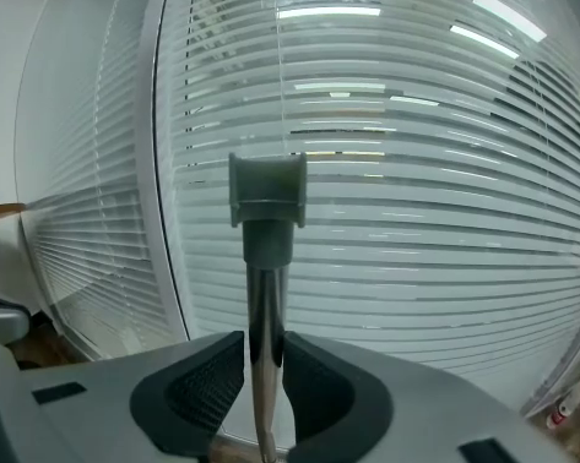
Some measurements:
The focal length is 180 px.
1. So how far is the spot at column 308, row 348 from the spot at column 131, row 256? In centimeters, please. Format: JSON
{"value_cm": 29.3}
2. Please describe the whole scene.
A gripper with two black, textured fingers is around a shiny metal rod topped with a dull green fitting. Behind it is a glass partition with white horizontal blinds, and bright ceiling lights are reflected in the glass. The wide-angle lens makes the straight lines look curved.
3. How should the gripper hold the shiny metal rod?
Firmly, from both sides of the shaft.
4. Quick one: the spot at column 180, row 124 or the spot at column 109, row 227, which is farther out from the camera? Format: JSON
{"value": "spot at column 109, row 227"}
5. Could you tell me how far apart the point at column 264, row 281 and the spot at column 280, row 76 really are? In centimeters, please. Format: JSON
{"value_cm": 18.7}
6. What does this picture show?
It shows a gripper with black fingers around an upright metal rod with a greenish end piece, in front of glass panels with white blinds.
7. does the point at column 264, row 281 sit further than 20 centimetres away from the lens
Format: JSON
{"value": false}
